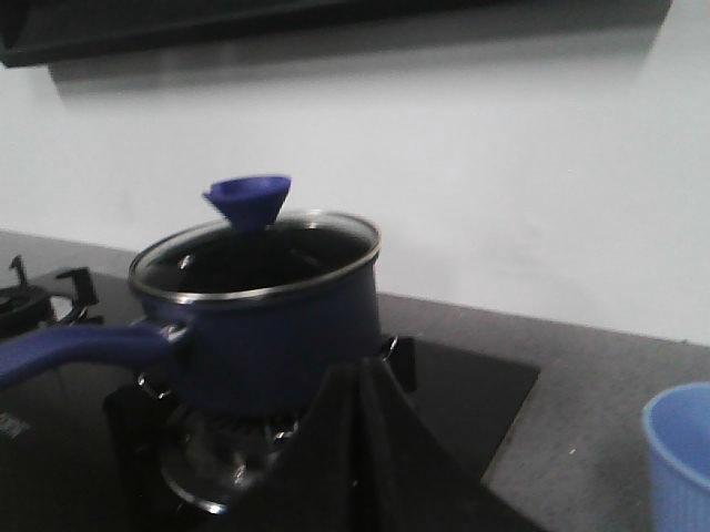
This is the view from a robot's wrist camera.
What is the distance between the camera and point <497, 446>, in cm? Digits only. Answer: 38.9
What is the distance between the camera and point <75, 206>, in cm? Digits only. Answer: 93.1
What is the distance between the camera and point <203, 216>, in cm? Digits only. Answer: 78.4
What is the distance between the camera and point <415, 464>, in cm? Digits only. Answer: 7.5
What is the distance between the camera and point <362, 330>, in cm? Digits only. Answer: 35.1
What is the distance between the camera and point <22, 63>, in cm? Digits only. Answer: 80.4
